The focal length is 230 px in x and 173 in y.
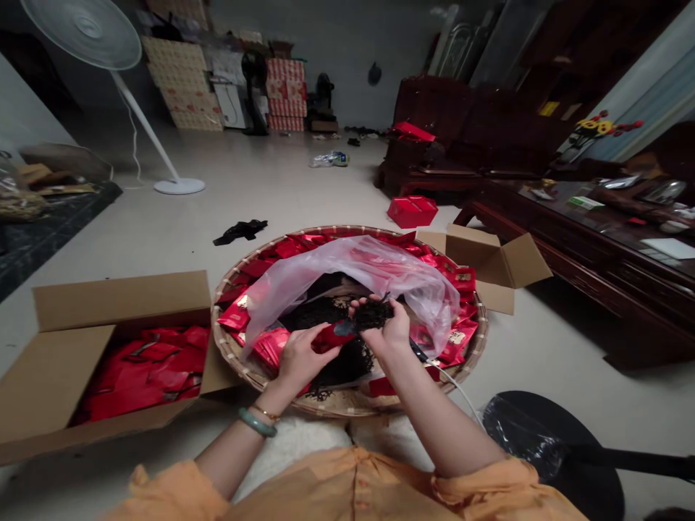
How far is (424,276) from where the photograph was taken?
0.531 metres

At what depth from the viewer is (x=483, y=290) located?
88.7 centimetres

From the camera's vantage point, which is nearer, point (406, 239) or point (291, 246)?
point (291, 246)

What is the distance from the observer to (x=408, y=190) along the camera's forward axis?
1.843m

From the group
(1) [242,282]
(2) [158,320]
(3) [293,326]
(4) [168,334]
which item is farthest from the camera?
(2) [158,320]

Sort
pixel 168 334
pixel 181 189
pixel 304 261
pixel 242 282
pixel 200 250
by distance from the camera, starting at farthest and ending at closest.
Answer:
pixel 181 189 > pixel 200 250 > pixel 168 334 > pixel 242 282 > pixel 304 261

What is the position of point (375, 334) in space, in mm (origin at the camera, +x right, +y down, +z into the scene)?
(45, 153, 352)

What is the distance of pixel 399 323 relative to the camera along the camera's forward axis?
34.8 centimetres

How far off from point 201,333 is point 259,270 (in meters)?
0.393

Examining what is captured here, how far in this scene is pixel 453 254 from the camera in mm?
1657

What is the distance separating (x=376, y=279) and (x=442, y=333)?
21.4 centimetres

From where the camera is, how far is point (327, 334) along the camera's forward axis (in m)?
0.436

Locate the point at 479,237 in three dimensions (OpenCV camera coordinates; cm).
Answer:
(72.6, -16.7, 120.6)

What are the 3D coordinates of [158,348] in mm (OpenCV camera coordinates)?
(-564, 347, 697)

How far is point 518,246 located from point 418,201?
2.990ft

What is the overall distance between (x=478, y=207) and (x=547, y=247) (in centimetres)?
54.0

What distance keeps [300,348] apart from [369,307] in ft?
0.478

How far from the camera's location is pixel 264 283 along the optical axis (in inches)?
19.15

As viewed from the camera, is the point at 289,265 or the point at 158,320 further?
the point at 158,320

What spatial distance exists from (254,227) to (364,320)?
1.279 m

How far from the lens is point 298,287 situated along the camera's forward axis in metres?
0.448

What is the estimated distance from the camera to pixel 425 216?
5.530 ft
